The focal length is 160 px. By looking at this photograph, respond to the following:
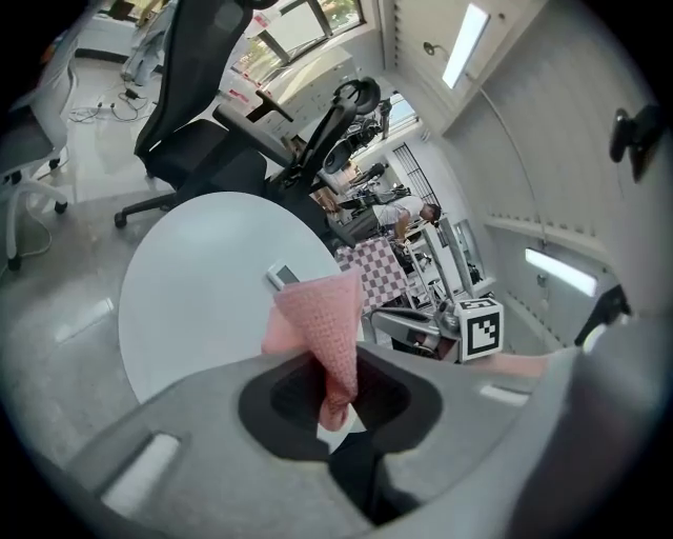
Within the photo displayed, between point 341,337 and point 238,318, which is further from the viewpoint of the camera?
point 238,318

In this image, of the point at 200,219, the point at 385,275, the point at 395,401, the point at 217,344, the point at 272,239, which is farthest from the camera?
the point at 385,275

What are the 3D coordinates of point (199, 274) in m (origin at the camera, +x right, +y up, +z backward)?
(-0.157, -0.009, -0.151)

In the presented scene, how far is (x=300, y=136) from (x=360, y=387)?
154.81 inches

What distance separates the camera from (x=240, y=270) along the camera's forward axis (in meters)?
0.204

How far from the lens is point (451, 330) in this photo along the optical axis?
0.602 ft

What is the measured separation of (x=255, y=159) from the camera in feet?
2.254

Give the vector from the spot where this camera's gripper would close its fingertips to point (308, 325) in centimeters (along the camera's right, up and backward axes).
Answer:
(-2.3, 2.0, 2.4)

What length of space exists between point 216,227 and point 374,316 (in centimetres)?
27.2

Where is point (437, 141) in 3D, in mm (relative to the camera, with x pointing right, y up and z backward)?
(1965, 2396, -2260)

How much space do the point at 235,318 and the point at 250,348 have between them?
4.3cm

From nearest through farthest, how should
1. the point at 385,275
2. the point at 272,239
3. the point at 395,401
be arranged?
the point at 395,401 → the point at 272,239 → the point at 385,275

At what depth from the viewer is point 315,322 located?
8.5cm

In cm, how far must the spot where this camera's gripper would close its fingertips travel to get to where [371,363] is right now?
3.5

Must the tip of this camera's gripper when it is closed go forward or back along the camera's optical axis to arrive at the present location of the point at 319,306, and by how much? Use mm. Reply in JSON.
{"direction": "back", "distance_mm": 25}

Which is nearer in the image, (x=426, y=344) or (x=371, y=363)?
(x=371, y=363)

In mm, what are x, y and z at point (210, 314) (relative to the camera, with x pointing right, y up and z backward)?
(-139, -53, -148)

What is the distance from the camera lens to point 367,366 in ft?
0.259

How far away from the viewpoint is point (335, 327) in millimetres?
85

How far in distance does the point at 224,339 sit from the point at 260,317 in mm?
59

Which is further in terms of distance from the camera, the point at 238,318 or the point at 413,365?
the point at 238,318

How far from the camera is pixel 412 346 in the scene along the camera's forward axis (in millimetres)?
211

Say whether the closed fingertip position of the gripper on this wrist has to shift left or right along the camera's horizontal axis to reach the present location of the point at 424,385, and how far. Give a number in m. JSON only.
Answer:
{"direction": "right", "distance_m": 0.028}

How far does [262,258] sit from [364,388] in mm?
232

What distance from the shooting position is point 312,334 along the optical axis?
86 mm

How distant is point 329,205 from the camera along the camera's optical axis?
2.673m

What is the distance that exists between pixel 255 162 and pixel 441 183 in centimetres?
532.3
